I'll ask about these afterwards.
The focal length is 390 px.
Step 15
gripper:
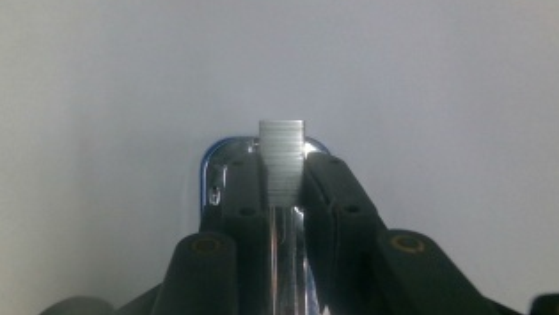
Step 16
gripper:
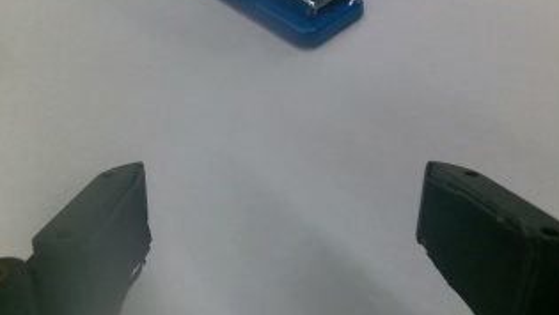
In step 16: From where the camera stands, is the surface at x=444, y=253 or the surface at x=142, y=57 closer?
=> The surface at x=444, y=253.
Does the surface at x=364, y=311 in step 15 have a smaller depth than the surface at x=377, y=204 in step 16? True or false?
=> True.
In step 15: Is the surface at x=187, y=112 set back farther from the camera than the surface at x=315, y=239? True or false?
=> True.
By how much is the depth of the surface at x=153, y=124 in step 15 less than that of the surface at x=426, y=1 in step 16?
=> 0.055 m.
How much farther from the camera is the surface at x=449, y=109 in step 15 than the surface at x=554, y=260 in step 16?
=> 0.111 m.
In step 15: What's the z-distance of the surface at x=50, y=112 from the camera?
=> Around 0.166 m.
